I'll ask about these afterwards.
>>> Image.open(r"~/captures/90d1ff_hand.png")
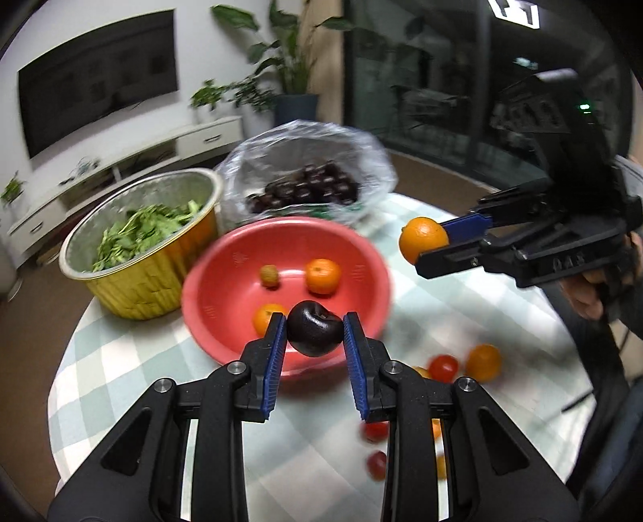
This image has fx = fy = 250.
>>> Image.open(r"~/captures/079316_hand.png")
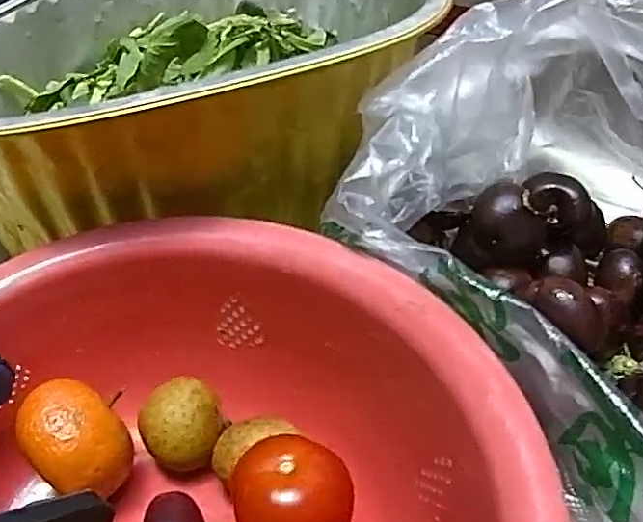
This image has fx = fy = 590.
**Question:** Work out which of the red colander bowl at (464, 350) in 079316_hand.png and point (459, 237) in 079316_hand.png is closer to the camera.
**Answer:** The red colander bowl at (464, 350) in 079316_hand.png

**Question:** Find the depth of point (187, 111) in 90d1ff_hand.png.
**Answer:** About 64.2 inches

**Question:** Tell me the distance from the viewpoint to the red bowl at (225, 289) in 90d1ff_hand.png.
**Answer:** About 10.4 inches

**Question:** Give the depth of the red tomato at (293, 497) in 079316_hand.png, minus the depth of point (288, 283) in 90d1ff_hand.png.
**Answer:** -6.6 inches

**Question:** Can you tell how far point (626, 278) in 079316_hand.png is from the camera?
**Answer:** About 8.4 inches

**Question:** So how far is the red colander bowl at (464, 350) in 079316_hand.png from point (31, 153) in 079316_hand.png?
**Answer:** About 5.5 inches

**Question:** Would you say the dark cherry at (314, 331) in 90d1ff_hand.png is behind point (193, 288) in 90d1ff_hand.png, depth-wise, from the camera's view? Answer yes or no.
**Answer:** No

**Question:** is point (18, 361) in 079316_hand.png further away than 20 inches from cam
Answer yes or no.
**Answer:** No

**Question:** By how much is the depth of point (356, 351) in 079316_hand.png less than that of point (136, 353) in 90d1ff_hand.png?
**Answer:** 2.1 inches

